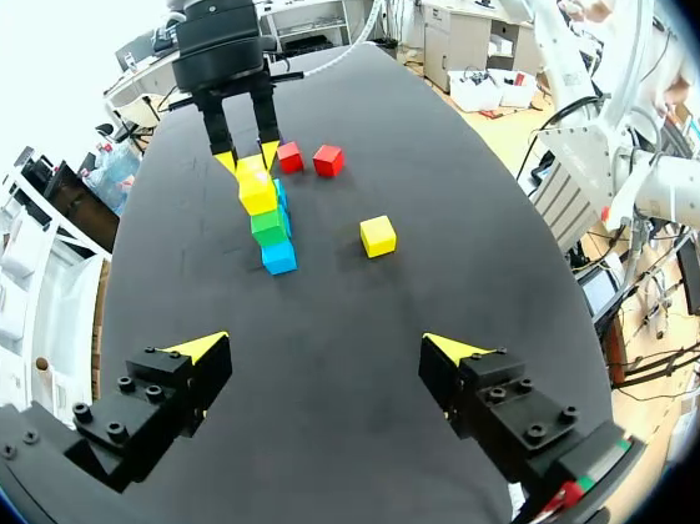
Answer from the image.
Determine the physical width of the yellow cube located at (379, 238). Answer: Somewhere near 0.035 m.
Teleop here, how wide is the green cube located at (268, 228) so I can set the jaws? Answer: Something like 0.035 m.
Let me know the depth of the blue cube located at (280, 255). Answer: Maybe 0.276 m.
The red cube located at (330, 160) from the blue cube located at (280, 255), distance? Answer: Around 0.149 m, point to point.
Tell me which of the red cube located at (330, 160) and the yellow cube located at (379, 238) sits nearer to the lens. Answer: The yellow cube sits closer.
